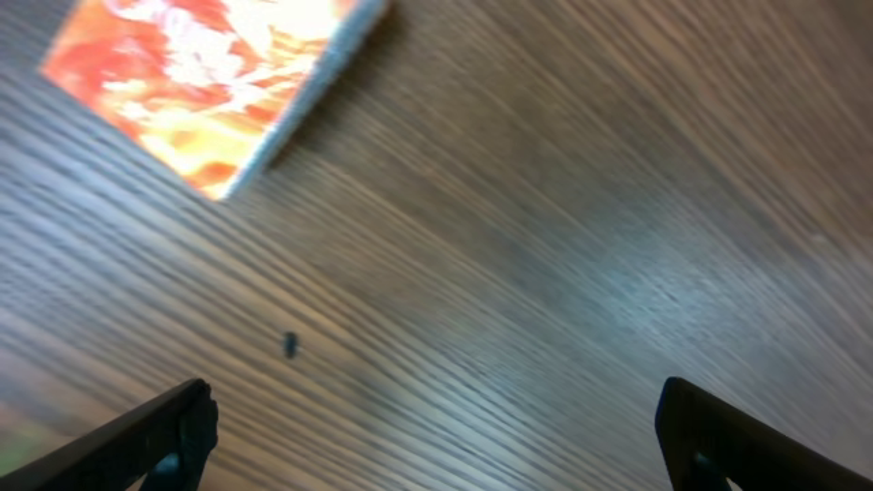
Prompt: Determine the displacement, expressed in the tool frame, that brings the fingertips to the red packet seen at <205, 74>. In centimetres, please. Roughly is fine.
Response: It's 6 cm to the left, 6 cm up and 5 cm forward.

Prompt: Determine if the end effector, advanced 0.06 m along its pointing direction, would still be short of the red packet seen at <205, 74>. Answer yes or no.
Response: No.

